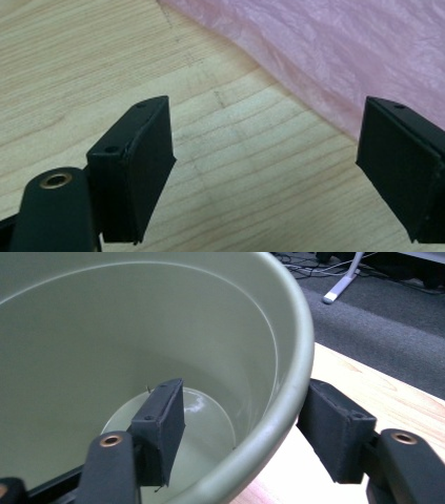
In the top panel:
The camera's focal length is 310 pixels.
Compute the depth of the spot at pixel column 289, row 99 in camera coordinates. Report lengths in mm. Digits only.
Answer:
141
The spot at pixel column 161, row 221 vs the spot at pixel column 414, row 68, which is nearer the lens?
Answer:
spot at pixel column 161, row 221
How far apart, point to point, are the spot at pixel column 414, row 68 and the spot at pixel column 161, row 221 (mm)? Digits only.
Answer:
137
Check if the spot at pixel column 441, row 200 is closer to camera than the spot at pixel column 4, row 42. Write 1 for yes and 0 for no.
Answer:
1
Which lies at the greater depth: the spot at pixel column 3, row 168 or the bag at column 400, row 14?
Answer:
bag at column 400, row 14
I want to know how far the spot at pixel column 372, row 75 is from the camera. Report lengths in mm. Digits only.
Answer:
143
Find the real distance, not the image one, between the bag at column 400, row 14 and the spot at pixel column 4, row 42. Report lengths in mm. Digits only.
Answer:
216
